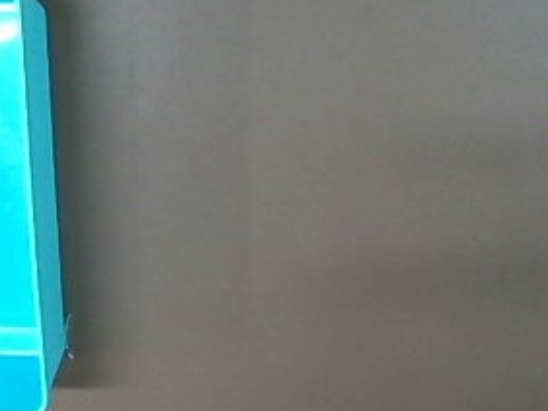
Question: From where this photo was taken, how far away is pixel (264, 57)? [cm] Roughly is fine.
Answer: About 61 centimetres.

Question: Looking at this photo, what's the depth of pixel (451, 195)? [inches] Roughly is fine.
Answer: It's 25 inches away.

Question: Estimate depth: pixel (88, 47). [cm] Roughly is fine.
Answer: I'd say 61 centimetres.

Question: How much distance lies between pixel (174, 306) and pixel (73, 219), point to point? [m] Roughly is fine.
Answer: It comes to 0.11 metres.

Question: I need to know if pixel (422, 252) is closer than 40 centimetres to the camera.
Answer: no

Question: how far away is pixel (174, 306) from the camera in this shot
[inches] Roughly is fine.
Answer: About 25 inches.

